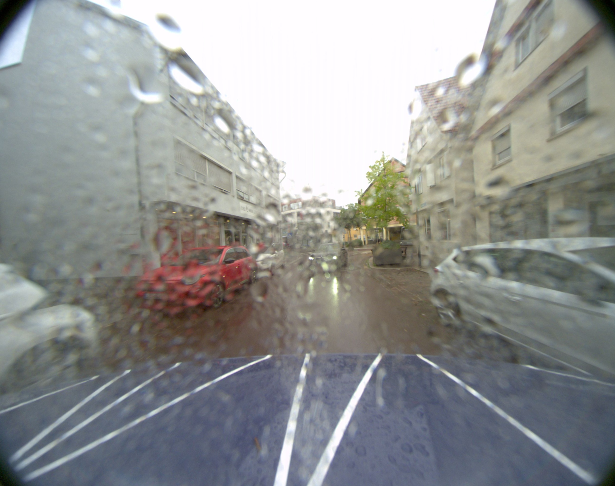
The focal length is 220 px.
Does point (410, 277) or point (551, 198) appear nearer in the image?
point (551, 198)

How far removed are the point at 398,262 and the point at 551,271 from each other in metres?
10.2

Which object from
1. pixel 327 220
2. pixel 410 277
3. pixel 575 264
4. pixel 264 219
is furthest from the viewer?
pixel 327 220

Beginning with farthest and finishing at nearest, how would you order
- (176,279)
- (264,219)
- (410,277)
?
(264,219) → (410,277) → (176,279)

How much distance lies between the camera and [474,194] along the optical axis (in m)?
10.7

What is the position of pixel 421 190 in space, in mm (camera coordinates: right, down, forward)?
(8491, -4137, 16241)

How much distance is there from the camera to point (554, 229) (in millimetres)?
6194

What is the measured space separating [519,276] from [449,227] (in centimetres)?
1159

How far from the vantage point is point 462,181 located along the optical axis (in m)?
10.9

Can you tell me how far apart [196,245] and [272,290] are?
548cm

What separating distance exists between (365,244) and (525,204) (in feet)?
114

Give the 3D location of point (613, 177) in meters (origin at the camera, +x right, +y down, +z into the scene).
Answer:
(6.40, -1.41, 4.53)

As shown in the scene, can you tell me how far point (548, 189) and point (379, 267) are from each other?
745cm

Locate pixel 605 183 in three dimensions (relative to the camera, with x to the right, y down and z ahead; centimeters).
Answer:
(700, -145, 509)

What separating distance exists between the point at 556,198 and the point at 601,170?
144 centimetres

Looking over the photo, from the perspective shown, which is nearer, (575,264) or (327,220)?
(575,264)

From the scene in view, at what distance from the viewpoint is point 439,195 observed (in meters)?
12.9

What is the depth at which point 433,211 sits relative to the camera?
1447 centimetres

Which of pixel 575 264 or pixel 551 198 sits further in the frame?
pixel 551 198

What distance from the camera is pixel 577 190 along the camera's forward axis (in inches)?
228

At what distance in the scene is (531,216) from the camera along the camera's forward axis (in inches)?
286

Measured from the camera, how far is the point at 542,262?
240 centimetres

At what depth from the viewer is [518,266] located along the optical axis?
8.48 ft
